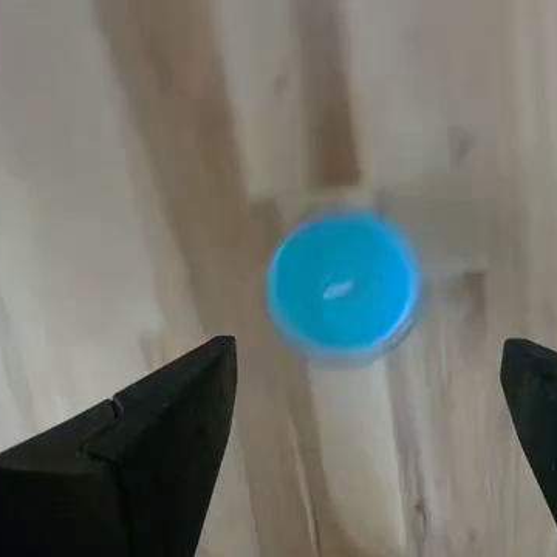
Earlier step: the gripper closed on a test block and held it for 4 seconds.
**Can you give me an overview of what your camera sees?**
I see a wooden surface with light and darker brown patches, and a single round, bright blue object resting on it. Two black gripper fingers reach in from the lower left and right edges. The view is somewhat blurry.

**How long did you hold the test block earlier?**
I held the test block for 4 seconds.

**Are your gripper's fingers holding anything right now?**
No, they're empty.

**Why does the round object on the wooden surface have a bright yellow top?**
It's blue, not yellow.

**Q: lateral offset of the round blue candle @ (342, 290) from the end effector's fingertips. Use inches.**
left by 0.2

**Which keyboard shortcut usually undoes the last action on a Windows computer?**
Ctrl+Z

